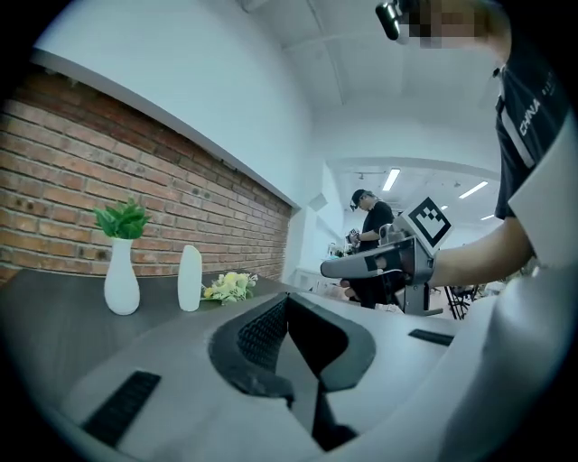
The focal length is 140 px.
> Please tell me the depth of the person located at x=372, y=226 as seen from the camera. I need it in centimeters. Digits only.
119.5
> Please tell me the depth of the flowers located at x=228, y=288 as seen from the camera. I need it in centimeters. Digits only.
44.2
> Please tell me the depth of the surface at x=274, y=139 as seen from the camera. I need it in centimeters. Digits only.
96.5
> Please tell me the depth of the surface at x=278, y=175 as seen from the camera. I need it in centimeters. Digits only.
107.9
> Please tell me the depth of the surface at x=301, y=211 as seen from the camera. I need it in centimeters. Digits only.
158.6
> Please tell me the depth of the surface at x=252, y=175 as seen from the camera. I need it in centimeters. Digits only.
88.2
